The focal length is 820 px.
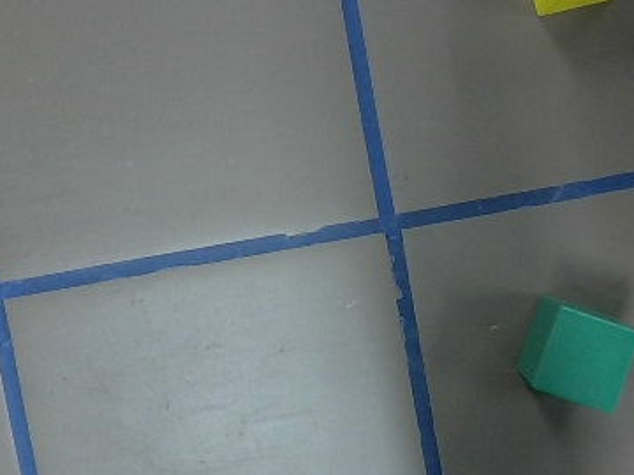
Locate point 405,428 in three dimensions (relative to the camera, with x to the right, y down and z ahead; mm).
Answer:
(54, 117, 496)

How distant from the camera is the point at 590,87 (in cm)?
47.7

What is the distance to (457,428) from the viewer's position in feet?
1.622

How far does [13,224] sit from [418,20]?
26.7cm

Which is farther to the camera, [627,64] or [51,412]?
[51,412]

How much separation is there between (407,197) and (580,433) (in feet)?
0.592

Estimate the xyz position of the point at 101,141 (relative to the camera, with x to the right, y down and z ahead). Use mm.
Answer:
(-126, -56, 494)

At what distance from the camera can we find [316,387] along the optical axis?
0.497 meters

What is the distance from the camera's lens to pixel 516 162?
18.98 inches

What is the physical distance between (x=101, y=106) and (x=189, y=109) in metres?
0.051

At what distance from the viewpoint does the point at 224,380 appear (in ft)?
1.639

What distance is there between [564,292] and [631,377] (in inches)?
2.66

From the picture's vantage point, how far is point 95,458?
506mm

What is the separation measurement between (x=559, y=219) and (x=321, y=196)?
14.4cm

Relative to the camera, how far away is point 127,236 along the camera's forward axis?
1.629ft

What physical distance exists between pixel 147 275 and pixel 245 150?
95 mm

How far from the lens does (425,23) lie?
0.480 m

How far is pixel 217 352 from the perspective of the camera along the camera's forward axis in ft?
1.636

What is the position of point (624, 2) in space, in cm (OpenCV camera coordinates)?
(18.4, -14.1, 47.3)
